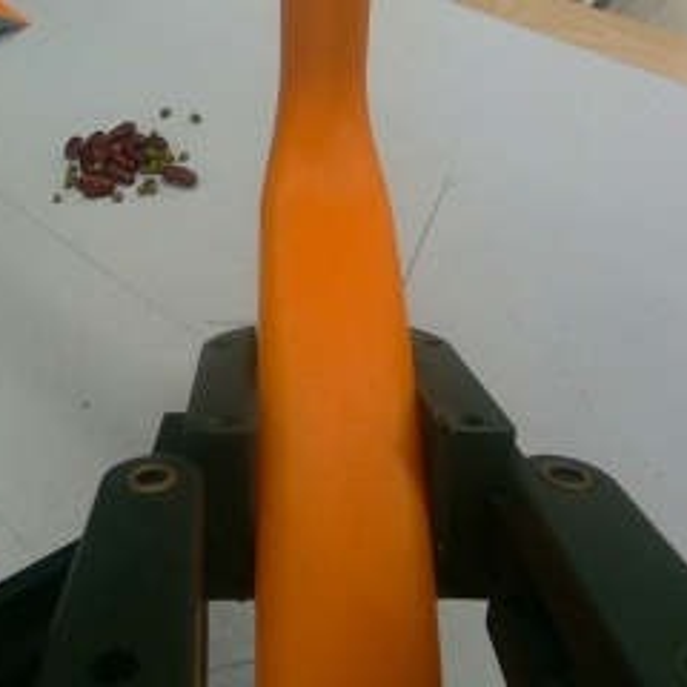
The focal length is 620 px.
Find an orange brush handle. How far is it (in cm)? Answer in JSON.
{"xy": [333, 287], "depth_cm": 9.7}
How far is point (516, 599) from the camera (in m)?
0.071
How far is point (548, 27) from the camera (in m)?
0.413
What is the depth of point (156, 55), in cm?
35.5
